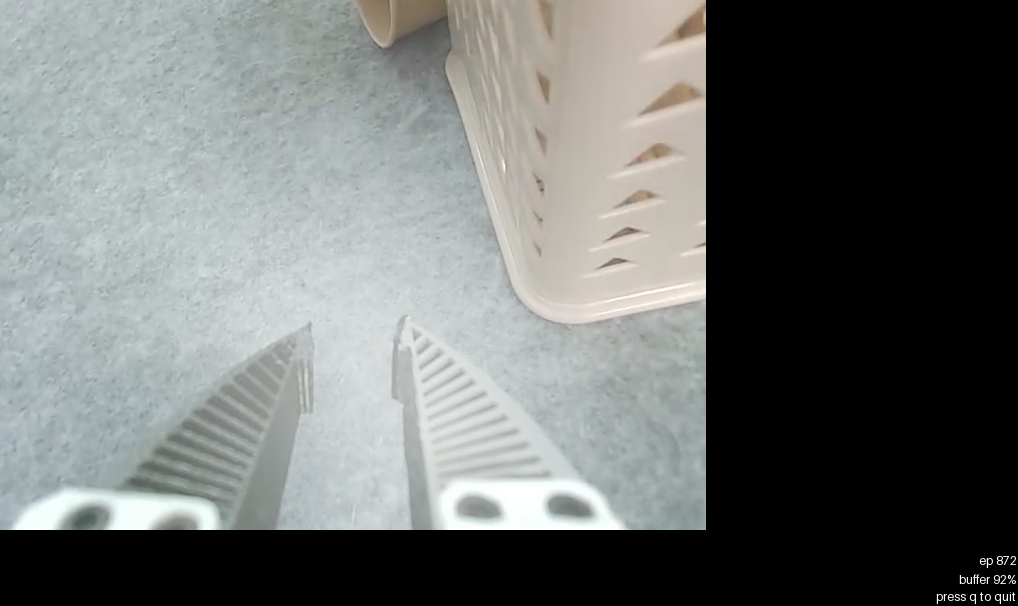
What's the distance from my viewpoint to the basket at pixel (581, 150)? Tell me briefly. 10.7 cm from the camera.
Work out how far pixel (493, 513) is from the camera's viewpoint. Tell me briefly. About 7.8 cm from the camera.
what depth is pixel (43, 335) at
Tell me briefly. Close to 22.4 cm.
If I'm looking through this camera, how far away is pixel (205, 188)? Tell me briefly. Looks like 24.5 cm.
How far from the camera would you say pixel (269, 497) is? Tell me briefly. It's roughly 9.7 cm from the lens.
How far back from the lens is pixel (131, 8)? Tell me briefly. 34.1 cm from the camera.
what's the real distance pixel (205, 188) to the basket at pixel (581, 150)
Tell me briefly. Around 17.7 cm, point to point.
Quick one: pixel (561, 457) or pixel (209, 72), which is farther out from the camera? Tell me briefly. Pixel (209, 72).
